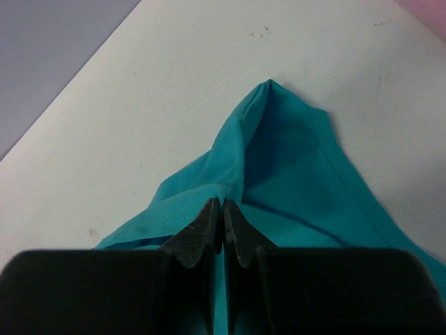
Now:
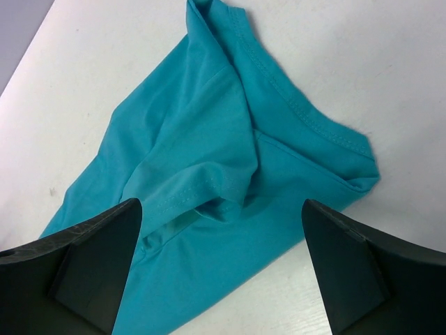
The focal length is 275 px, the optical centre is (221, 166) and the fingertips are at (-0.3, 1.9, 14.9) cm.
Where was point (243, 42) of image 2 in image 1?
[325, 147]
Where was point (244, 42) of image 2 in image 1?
[326, 147]
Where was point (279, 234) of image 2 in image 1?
out of view
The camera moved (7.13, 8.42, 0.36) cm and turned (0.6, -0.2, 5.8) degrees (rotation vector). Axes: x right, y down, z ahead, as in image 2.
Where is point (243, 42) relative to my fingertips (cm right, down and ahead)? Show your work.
In image 1: (325, 147)
Lens distortion: small
With the camera's turn undone = (325, 147) rotated by (-0.6, 0.2, -5.8) degrees = (324, 139)
Disparity in y = 139 − 42 = 97 px
Pixels from centre = 139 − 166 = -27 px
Depth = (focal length × move down − pixels from centre × move ahead) / disparity = (275 × 8.42 − (-27) × 0.36) / 97 = (2315.5 − (-9.72)) / 97 = 2325.22 / 97 = 24.0 cm
Right of the camera = (x − centre x) × depth / focal length = (243 − 221) × 24.0 / 275 = 1.9 cm
Down from the camera = (y − centre y) × depth / focal length = (42 − 166) × 24.0 / 275 = -10.8 cm
Offset = (right, down, depth) − fingertips = (1.9, -10.8, 24.0) − (-0.3, 1.9, 14.9) = (2.2, -12.7, 9.1) cm
Between the fingers? no
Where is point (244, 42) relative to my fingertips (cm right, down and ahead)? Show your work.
In image 1: (326, 147)
Lens distortion: small
With the camera's turn undone = (326, 147) rotated by (-0.6, 0.2, -5.8) degrees = (325, 139)
Disparity in y = 139 − 42 = 97 px
Pixels from centre = 139 − 166 = -27 px
Depth = (focal length × move down − pixels from centre × move ahead) / disparity = (275 × 8.42 − (-27) × 0.36) / 97 = (2315.5 − (-9.72)) / 97 = 2325.22 / 97 = 24.0 cm
Right of the camera = (x − centre x) × depth / focal length = (244 − 221) × 24.0 / 275 = 2.0 cm
Down from the camera = (y − centre y) × depth / focal length = (42 − 166) × 24.0 / 275 = -10.8 cm
Offset = (right, down, depth) − fingertips = (2.0, -10.8, 24.0) − (-0.3, 1.9, 14.9) = (2.3, -12.7, 9.1) cm
Between the fingers? no
